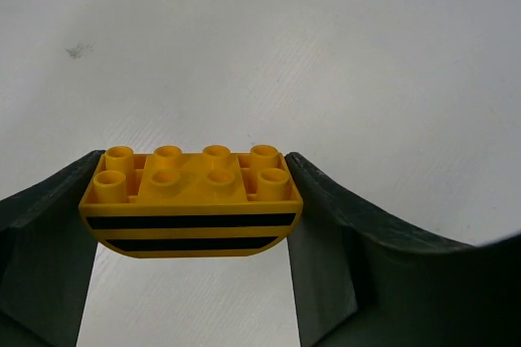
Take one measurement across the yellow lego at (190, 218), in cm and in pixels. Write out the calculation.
Actual size: about 3.1 cm
Opposite edges: (190, 154), (191, 256)
Apparent size = sqrt((191 - 190)^2 + (256 - 154)^2) = 102 px
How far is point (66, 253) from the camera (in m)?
0.107
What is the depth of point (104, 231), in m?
0.111
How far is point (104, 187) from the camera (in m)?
0.108
